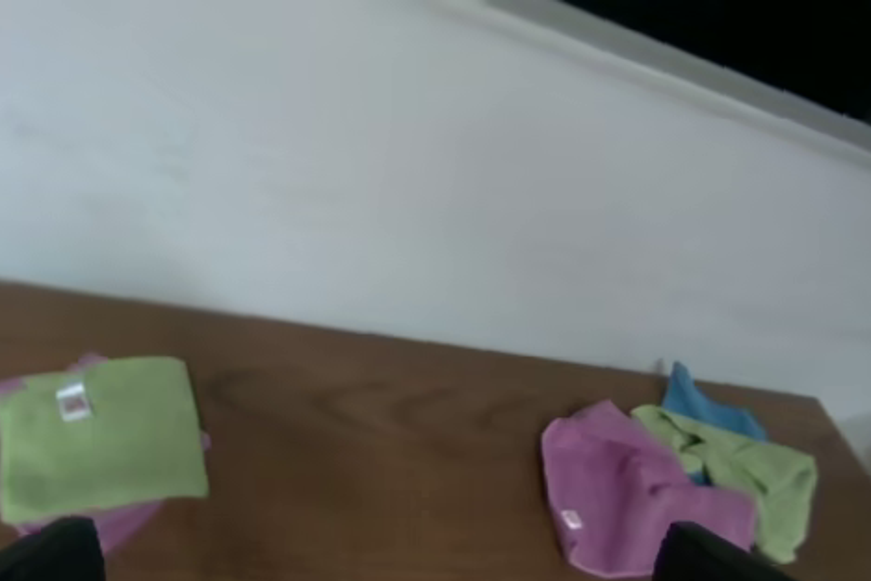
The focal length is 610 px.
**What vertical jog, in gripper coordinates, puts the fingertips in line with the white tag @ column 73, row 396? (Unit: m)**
down by 0.177

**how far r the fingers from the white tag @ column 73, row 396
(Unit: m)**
0.441

